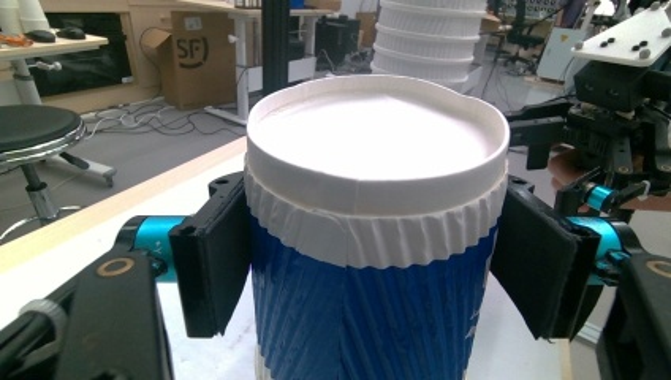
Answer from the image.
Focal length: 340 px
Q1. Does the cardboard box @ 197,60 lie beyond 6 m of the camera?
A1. No

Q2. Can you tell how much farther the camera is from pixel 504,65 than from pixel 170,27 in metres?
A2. 2.44 m

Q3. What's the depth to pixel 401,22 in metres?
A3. 0.24 m

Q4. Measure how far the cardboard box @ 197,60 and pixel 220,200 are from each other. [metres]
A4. 2.66 m

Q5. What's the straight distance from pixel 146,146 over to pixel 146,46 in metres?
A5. 0.88 m

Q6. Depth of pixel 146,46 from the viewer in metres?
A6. 2.38 m

